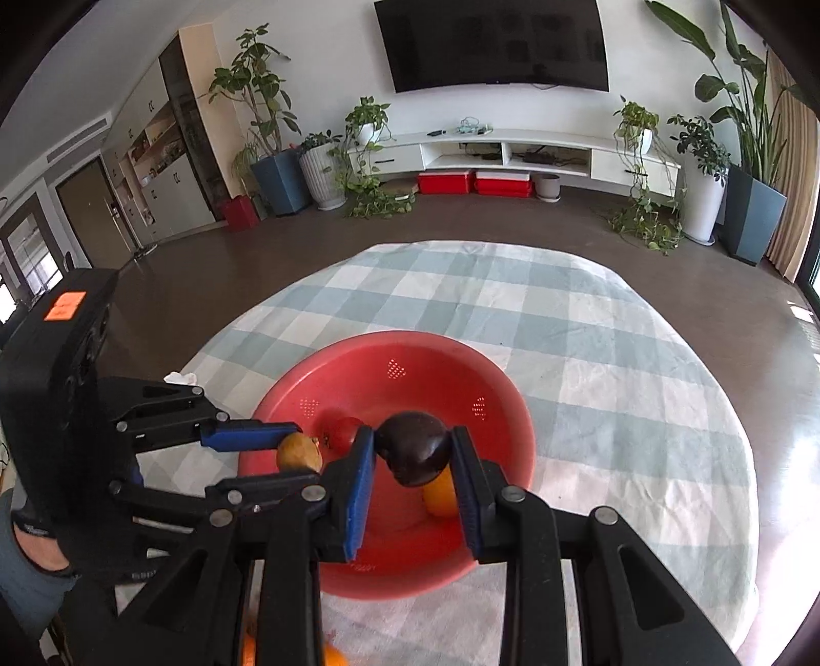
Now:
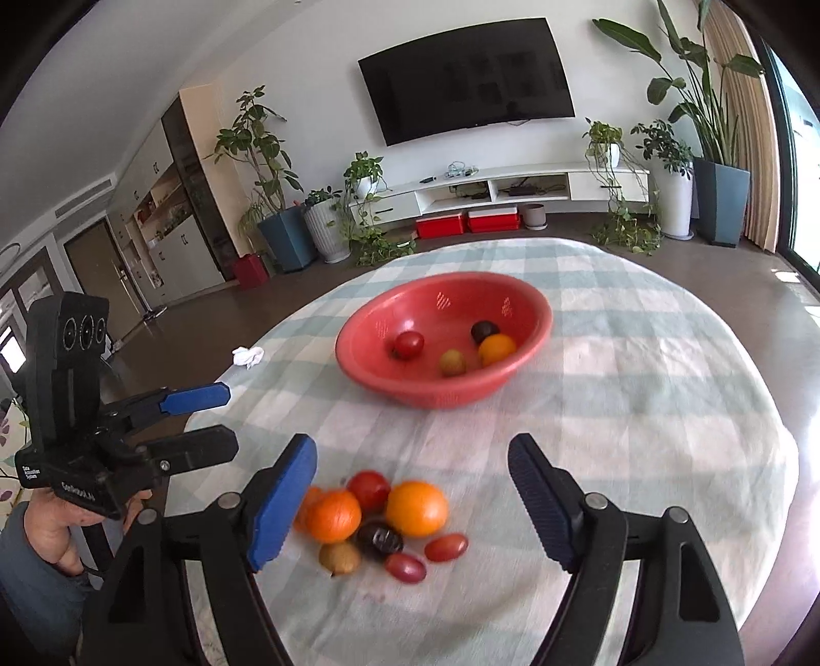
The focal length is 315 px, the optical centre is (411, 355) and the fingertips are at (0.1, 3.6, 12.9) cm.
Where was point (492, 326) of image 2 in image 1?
[448, 444]
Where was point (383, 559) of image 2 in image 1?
out of view
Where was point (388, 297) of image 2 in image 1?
[320, 361]
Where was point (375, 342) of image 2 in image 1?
[302, 423]
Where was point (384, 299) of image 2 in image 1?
[314, 364]
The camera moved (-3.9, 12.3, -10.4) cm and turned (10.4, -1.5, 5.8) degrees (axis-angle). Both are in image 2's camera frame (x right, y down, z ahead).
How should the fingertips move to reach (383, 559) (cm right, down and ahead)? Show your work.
In image 1: out of view, so can't triangulate
Depth by eye ≈ 16.4 cm
Right of the camera ≈ -1.7 cm
Down from the camera ≈ 12.6 cm
Offset = (right, down, depth) − fingertips = (-1.7, 12.6, 16.4) − (0.1, 3.6, 12.9) = (-1.8, 9.0, 3.5) cm
Between the fingers? no
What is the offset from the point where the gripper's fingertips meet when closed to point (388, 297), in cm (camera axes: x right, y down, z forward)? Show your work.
In image 1: (320, 361)
Lens distortion: small
With the camera's turn undone = (320, 361) rotated by (-10.4, 1.5, -5.8) degrees = (331, 428)
Disparity in y = 428 − 297 = 131 px
Pixels from centre = 428 − 355 = 73 px
Depth = (focal length × move down − pixels from centre × move ahead) / disparity = (315 × 12.3 − 73 × (-10.4)) / 131 = (3874.5 − (-759.2)) / 131 = 4633.7 / 131 = 35.4 cm
Right of the camera ≈ -2.5 cm
Down from the camera ≈ -6.7 cm
Offset = (right, down, depth) − fingertips = (-2.5, -6.7, 35.4) − (0.1, 3.6, 12.9) = (-2.6, -10.3, 22.5) cm
Between the fingers? no
